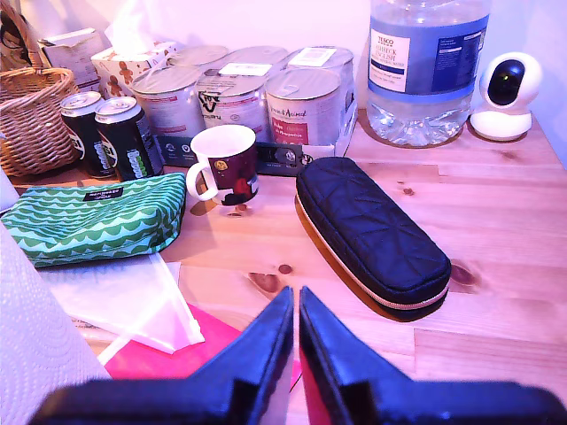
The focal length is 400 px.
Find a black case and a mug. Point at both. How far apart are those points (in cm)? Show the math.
Black case: pixel (372, 230), depth ≈ 40.0 cm
Mug: pixel (226, 163), depth ≈ 48.5 cm
Gap across the image ≈ 17.8 cm
Depth gap = 48.5 - 40.0 = 8.5 cm
Distance = √(gap across the image² + depth gap²) = √(17.8² + 8.5²) = 19.7 cm
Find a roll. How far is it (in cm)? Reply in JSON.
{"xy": [35, 355], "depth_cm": 20.8}
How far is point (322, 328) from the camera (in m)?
0.099
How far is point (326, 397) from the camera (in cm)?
8.5
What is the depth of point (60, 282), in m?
0.441
